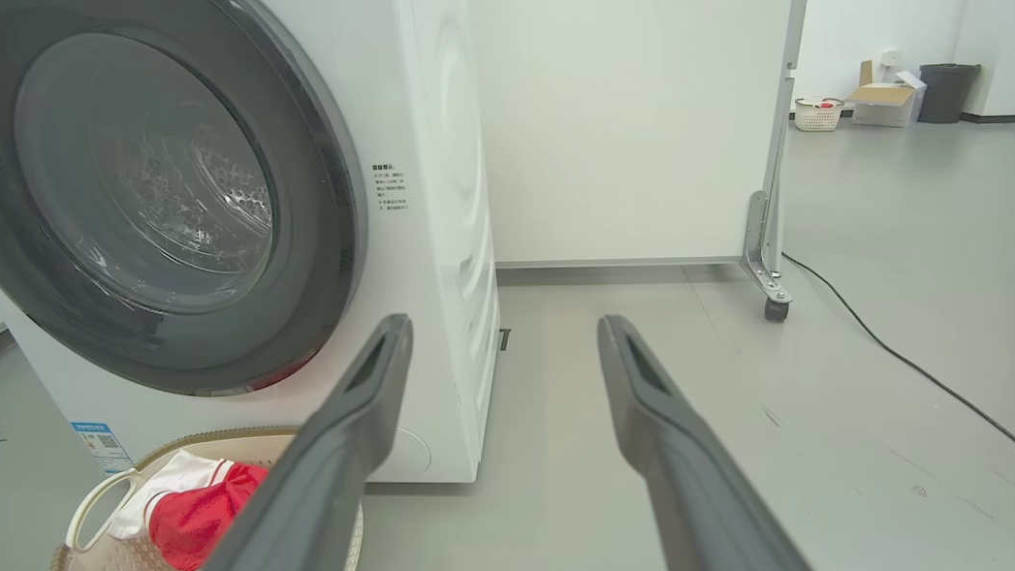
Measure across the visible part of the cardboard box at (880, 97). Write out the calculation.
Actual span ≈ 32.7 cm
Opposite edges: (855, 90), (919, 108)
Span in pixels = √((919 − 855)² + (108 − 90)²) = 66 px
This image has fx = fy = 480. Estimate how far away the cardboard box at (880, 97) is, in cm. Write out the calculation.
Depth = focal length × actual span / span in pixels = 480 × 32.7 / 66 = 237.8 cm
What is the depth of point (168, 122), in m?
0.459
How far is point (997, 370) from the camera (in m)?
0.754
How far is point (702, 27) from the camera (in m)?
0.905
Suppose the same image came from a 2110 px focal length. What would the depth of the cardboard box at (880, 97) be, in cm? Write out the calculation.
Depth = focal length × actual span / span in pixels = 2110 × 32.7 / 66 = 1045.4 cm
